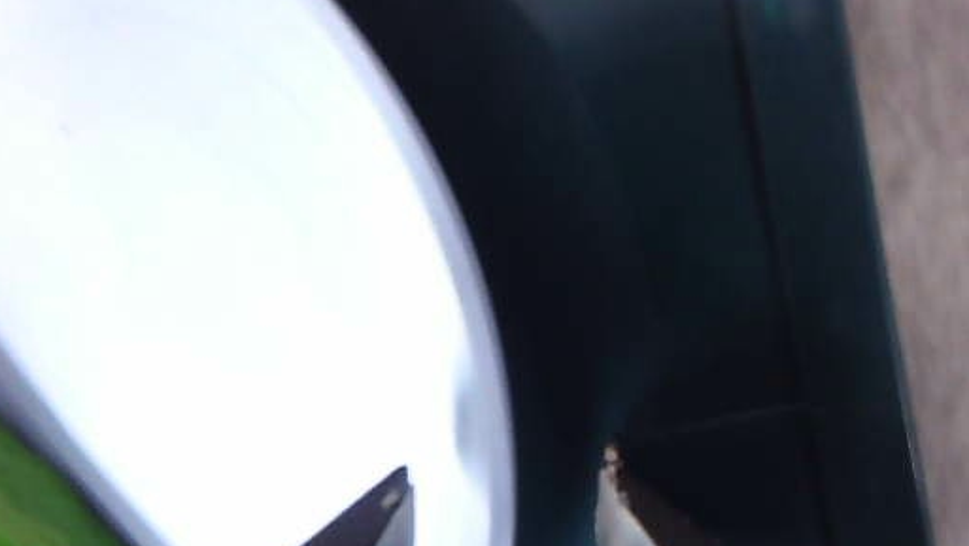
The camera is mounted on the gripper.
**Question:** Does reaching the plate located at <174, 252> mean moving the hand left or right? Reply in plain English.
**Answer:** To reach the plate located at <174, 252>, the hand has to go left.

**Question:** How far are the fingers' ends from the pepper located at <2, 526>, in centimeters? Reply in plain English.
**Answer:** Straight-line range from the fingertips to the pepper located at <2, 526>: 12.4 cm.

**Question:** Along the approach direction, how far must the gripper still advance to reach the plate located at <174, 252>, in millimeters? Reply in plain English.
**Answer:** The axial distance from the jaws to the plate located at <174, 252> is 53 mm.

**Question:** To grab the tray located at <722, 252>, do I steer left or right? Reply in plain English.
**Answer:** In the photo, the tray located at <722, 252> is found to the right of the gripper.

